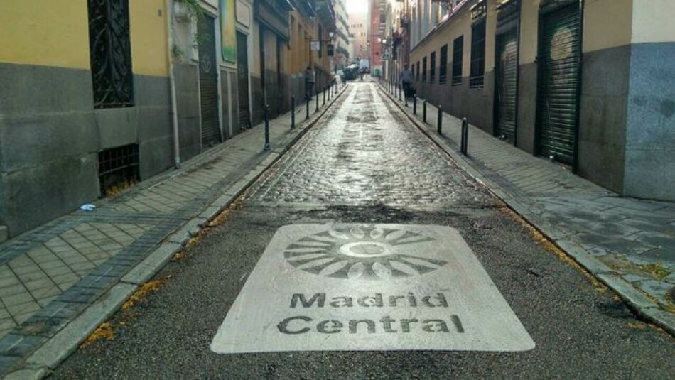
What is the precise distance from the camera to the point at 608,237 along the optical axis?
655cm

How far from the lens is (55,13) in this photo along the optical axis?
698 cm

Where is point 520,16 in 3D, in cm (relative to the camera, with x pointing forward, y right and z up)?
(1403, 438, 415)

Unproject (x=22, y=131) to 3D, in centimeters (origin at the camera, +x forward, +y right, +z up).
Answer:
(639, -343, 64)

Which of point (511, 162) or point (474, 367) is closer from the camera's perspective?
point (474, 367)

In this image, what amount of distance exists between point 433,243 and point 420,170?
5.29 meters

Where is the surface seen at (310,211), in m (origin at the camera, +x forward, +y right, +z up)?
(8.09, -0.38, -0.29)

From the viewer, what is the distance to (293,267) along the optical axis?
562 centimetres

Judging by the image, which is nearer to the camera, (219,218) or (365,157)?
(219,218)

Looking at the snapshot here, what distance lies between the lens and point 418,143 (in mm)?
16250

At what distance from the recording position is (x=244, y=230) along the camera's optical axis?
23.4 ft

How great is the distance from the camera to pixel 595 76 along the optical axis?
9.53 meters

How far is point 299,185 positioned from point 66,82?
4.11 metres

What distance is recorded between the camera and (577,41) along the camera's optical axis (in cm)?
1053

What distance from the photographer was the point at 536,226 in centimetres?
708

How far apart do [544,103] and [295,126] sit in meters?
9.26

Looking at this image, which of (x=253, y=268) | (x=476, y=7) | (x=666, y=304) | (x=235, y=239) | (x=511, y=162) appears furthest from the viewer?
(x=476, y=7)

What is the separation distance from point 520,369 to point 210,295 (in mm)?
2570

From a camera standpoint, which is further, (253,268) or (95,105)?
(95,105)

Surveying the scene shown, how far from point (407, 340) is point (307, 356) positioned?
707 mm

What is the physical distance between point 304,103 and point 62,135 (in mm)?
27695

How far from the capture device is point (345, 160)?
1314 cm

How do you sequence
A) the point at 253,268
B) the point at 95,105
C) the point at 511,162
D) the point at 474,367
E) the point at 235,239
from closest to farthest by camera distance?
1. the point at 474,367
2. the point at 253,268
3. the point at 235,239
4. the point at 95,105
5. the point at 511,162
